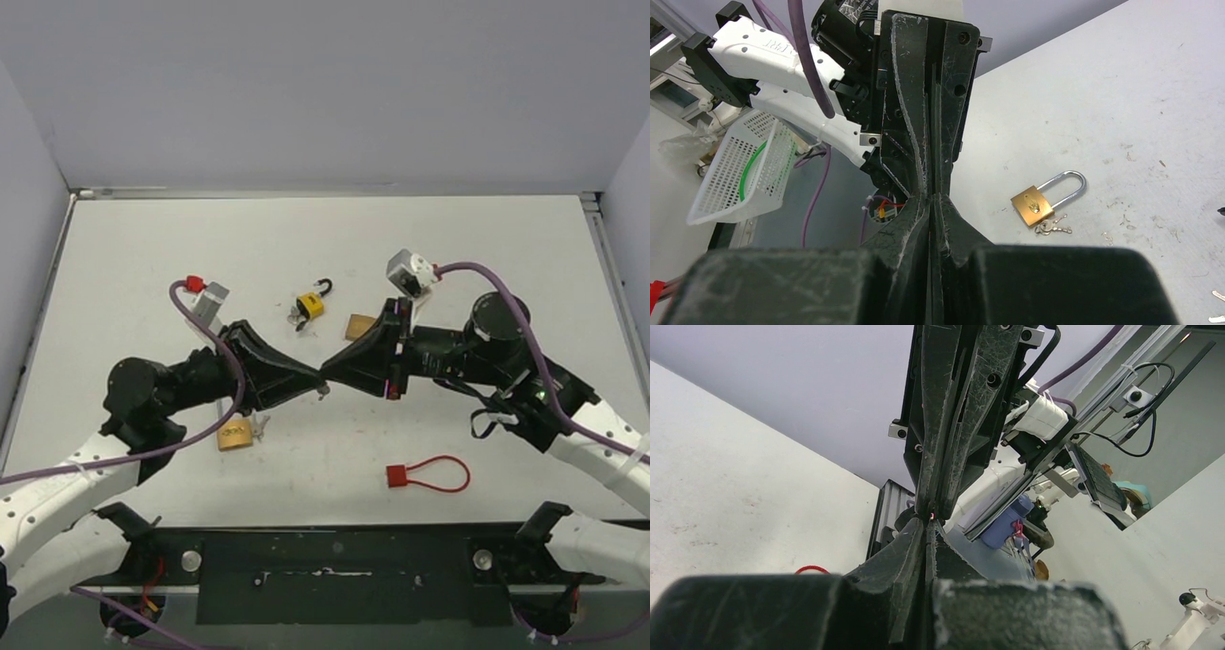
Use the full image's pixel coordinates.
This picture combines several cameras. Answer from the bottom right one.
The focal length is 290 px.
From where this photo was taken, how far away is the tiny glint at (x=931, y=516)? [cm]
14.5 centimetres

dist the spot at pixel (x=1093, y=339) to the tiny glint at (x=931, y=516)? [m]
0.829 metres

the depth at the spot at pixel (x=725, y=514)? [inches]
17.5 inches

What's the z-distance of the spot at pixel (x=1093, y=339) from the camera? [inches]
29.3 inches

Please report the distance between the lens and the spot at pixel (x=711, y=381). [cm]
67.4 centimetres

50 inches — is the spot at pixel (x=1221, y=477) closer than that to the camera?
No

